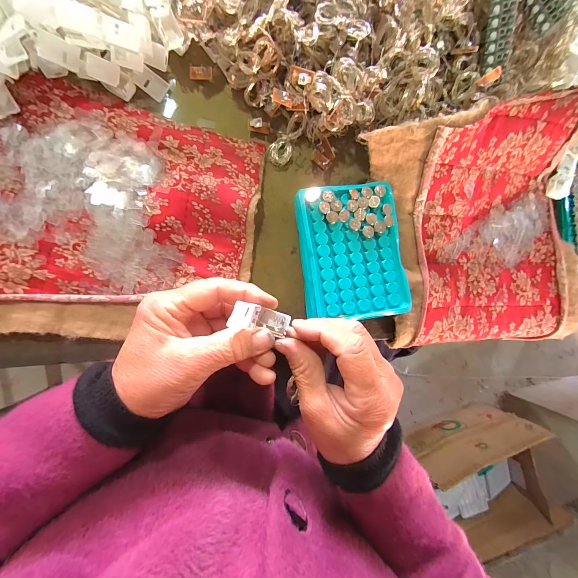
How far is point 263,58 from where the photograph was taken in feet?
0.851

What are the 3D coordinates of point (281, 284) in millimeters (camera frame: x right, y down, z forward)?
(-8, -5, 293)

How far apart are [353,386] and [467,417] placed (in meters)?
1.058

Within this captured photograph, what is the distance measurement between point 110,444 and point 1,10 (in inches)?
12.95

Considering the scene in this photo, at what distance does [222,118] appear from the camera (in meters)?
0.285

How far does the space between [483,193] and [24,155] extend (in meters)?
0.450

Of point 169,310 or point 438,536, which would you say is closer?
point 169,310

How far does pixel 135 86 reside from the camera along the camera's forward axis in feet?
0.870

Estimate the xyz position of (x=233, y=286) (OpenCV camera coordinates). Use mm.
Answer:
(-41, -2, 210)

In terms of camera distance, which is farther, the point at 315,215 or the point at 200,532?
the point at 315,215

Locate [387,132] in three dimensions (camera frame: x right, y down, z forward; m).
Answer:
(0.091, -0.145, 0.263)

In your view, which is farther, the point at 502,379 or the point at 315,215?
the point at 502,379

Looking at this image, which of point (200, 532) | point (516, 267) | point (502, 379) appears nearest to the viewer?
point (200, 532)

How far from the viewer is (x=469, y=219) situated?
12.54 inches

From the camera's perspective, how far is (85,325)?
0.253 m

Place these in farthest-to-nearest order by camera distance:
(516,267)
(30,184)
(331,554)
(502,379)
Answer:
(502,379)
(516,267)
(30,184)
(331,554)

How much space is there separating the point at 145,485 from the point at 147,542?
48mm

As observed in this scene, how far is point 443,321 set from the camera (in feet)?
0.999

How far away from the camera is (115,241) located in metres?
0.255

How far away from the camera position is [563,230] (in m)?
0.338

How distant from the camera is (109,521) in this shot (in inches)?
7.53

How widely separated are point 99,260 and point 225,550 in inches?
9.51

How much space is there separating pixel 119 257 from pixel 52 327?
3.20 inches
